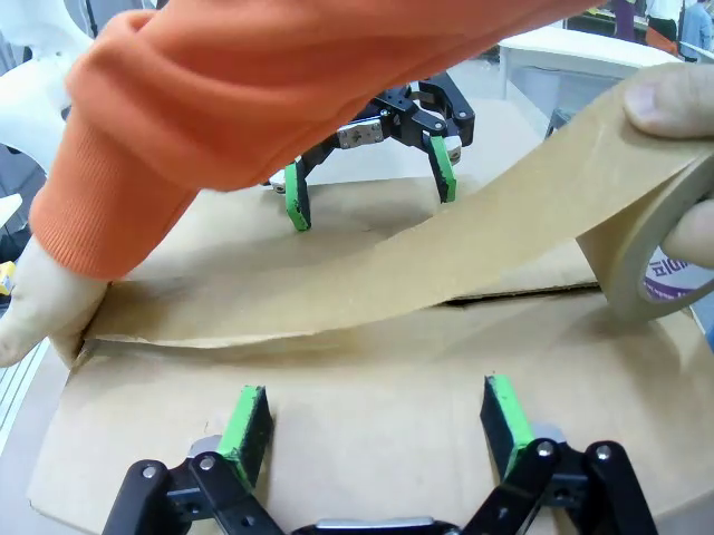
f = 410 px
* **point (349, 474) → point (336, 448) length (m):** 0.01
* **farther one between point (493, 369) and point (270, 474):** point (493, 369)
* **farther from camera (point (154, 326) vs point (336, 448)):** point (154, 326)
